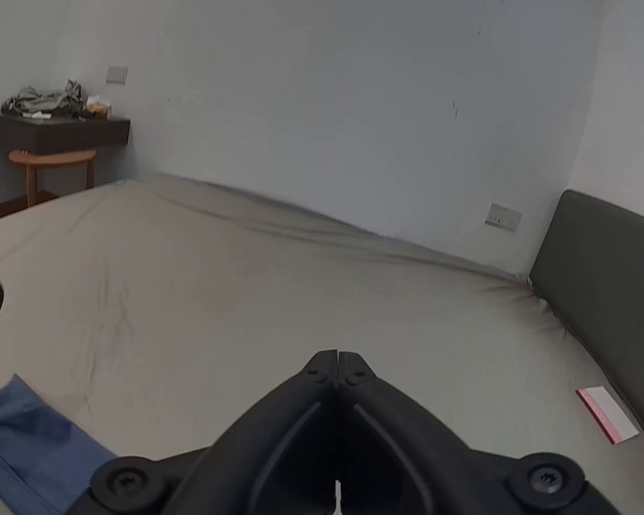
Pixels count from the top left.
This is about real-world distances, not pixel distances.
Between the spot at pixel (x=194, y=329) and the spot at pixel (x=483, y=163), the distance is 128.6 cm.
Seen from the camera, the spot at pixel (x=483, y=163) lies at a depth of 119.4 cm.
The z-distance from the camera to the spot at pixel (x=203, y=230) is 96.8 cm.
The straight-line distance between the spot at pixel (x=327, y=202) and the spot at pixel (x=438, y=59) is 82.6 cm.
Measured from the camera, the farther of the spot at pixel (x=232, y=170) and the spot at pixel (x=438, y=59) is the spot at pixel (x=232, y=170).
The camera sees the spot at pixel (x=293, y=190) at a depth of 138.5 cm.
